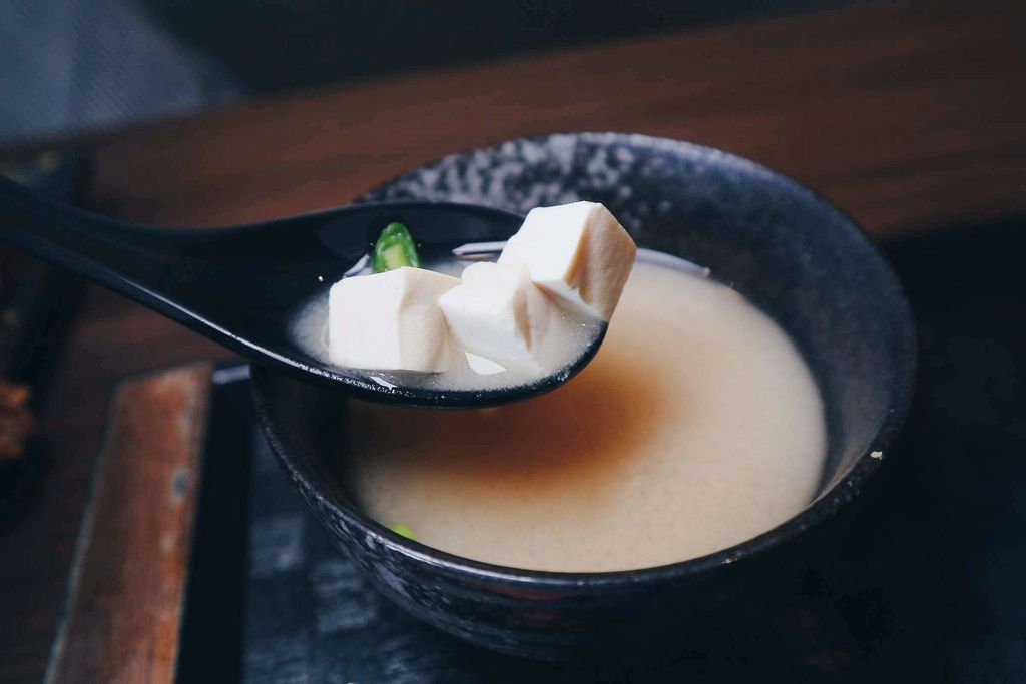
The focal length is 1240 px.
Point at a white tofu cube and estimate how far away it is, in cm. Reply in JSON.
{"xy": [574, 255], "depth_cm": 19.5}
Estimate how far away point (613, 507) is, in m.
0.211
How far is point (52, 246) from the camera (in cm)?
20.0
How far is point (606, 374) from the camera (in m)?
0.238
